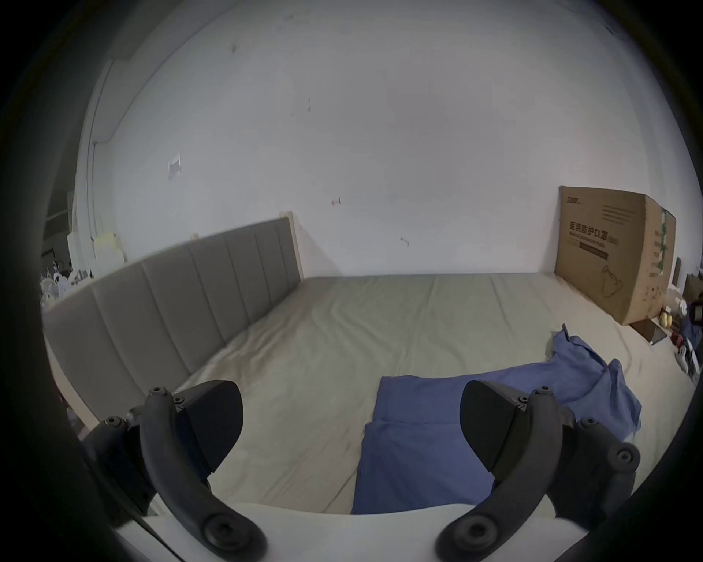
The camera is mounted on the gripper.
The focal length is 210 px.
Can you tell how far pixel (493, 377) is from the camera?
~35.6 centimetres
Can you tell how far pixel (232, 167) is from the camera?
~105.6 centimetres
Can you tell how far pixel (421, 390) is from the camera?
~37.6 centimetres
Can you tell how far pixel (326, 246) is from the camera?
~112.1 centimetres
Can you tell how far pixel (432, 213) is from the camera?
~92.9 centimetres
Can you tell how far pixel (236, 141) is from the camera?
~98.3 centimetres
